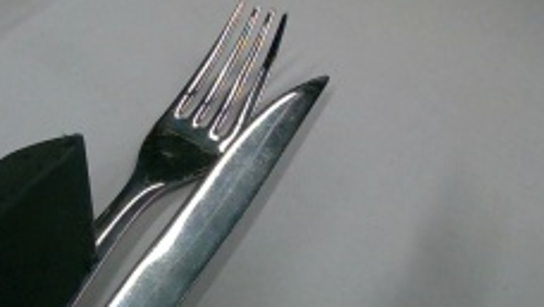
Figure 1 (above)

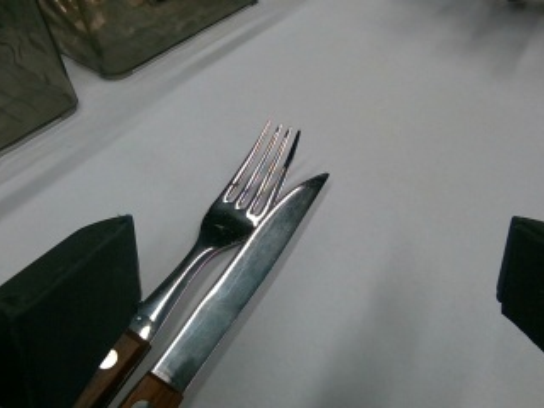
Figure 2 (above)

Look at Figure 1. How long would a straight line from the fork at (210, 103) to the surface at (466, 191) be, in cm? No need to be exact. Approx. 8 cm.
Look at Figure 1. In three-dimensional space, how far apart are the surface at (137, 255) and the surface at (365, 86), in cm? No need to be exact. Approx. 9 cm.
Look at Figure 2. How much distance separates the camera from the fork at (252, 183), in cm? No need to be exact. Approx. 17 cm.
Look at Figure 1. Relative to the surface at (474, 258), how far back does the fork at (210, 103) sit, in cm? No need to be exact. Approx. 2 cm.
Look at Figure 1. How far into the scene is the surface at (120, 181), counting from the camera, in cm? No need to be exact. Approx. 14 cm.
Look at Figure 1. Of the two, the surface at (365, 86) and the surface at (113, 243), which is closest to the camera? The surface at (113, 243).
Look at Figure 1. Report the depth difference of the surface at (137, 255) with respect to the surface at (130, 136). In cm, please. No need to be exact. Approx. -2 cm.
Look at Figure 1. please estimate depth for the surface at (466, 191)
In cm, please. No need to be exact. Approx. 15 cm.
